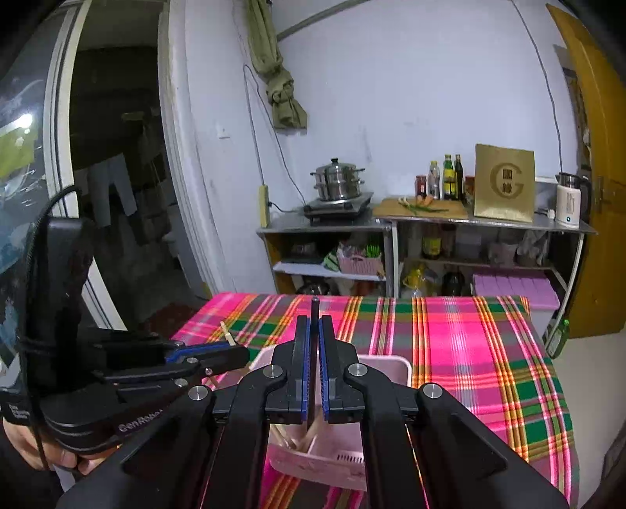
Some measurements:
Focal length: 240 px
The estimated depth of pixel (112,269) from the camera is 6.5 ft.
The distance from the camera to pixel (345,207) is 3.7 ft.
The depth of pixel (116,278) is 6.6 ft.
Looking through the camera, pixel (226,276) is about 4.0 ft away.
